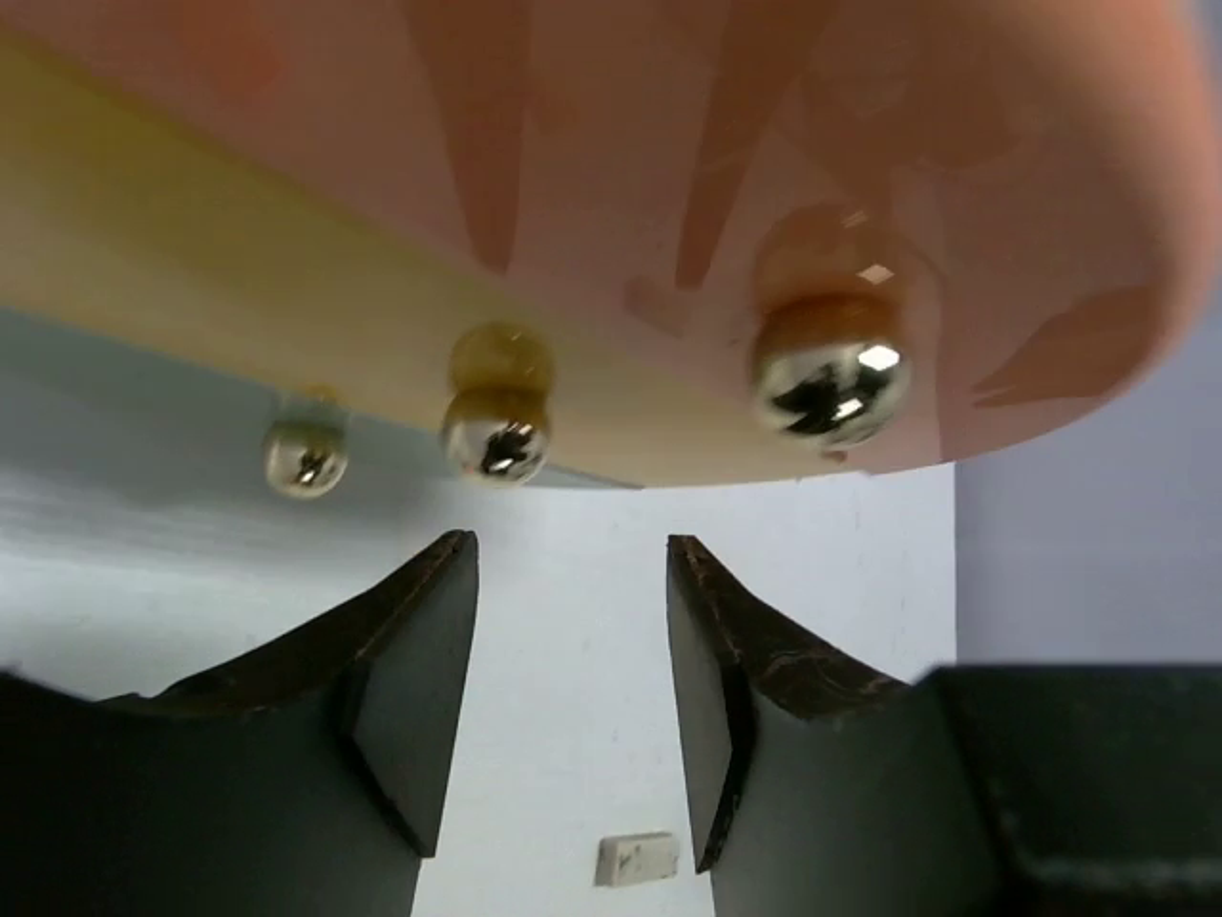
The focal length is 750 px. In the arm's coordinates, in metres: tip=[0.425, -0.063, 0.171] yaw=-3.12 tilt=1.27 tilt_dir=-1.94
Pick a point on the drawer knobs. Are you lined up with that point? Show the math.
Drawer knobs: at (501, 430)
Spot straight below the gripper: (224, 572)
Gap right in the picture ~ -0.013 m, after correcting for the viewing angle (in raw pixels, the point is right of the landing spot)
Gap up in the picture ~ 0.023 m
Picture right, in the arm's axes = (cos(yaw), sin(yaw)) = (cos(-3.12), sin(-3.12)) = (-1.000, -0.022)
Picture up, in the arm's axes = (-sin(yaw), cos(yaw)) = (0.022, -1.000)
Move = gap right * picture right + gap up * picture up = -0.013 * (-1.000, -0.022) + 0.023 * (0.022, -1.000) = (0.014, -0.023) m
Goal = tip + move = (0.425, -0.063) + (0.014, -0.023) = (0.439, -0.086) m
Length of the move = sqrt(0.014**2 + (-0.023)**2) = 0.027 m
Lined up (within 0.02 m)? 0.027 >= 0.02, so no
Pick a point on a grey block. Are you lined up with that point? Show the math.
Grey block: at (636, 858)
Spot straight below the gripper: (224, 572)
Gap right in the picture ~ 0.225 m
Gap up in the picture ~ -0.139 m
Picture right, in the arm's axes = (cos(yaw), sin(yaw)) = (cos(-3.12), sin(-3.12)) = (-1.000, -0.022)
Picture up, in the arm's axes = (-sin(yaw), cos(yaw)) = (0.022, -1.000)
Move = gap right * picture right + gap up * picture up = 0.225 * (-1.000, -0.022) + (-0.139) * (0.022, -1.000) = (-0.228, 0.134) m
Goal = tip + move = (0.425, -0.063) + (-0.228, 0.134) = (0.197, 0.071) m
Length of the move = sqrt((-0.228)**2 + 0.134**2) = 0.264 m
Lined up (within 0.02 m)? 0.264 >= 0.02, so no
